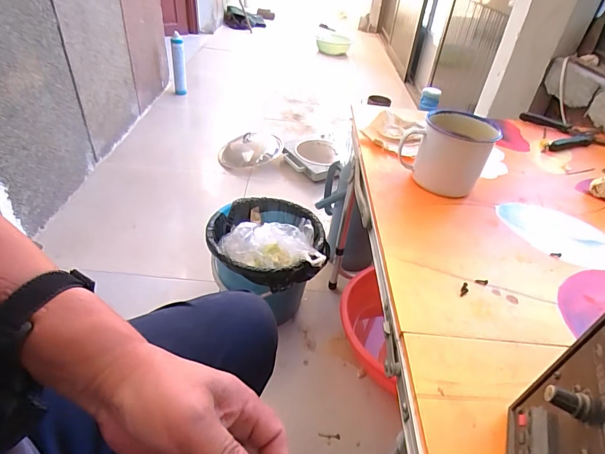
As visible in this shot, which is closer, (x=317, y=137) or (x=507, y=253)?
(x=507, y=253)

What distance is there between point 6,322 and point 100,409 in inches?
3.26

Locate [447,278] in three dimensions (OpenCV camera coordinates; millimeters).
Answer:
(164, 58, 435)

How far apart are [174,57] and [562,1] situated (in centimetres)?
185.2

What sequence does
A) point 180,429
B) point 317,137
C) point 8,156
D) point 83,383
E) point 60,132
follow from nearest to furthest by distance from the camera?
point 180,429 → point 83,383 → point 8,156 → point 60,132 → point 317,137

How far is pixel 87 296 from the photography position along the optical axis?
28.0cm

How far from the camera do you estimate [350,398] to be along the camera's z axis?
87.5 cm

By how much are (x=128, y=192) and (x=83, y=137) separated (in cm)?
25.1

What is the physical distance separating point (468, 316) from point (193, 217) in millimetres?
1060

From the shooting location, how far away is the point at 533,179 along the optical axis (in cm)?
63.0

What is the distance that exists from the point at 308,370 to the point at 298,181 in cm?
78.8

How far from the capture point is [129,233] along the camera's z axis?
4.158 ft

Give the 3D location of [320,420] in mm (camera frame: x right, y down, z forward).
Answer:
(40, 424, 840)

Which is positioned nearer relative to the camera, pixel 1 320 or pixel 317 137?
pixel 1 320

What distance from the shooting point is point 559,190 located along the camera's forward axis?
613 mm

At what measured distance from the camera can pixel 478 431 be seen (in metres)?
0.309

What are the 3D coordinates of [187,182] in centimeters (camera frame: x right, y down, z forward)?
(-45.3, -17.7, 150.9)

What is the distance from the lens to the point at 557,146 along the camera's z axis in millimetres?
715

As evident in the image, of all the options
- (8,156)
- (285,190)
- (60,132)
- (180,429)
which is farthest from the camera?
(285,190)

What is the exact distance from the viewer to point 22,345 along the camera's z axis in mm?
255

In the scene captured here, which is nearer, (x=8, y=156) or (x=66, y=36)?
(x=8, y=156)

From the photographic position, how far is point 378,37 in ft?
8.417

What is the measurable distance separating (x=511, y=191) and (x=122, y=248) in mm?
1139
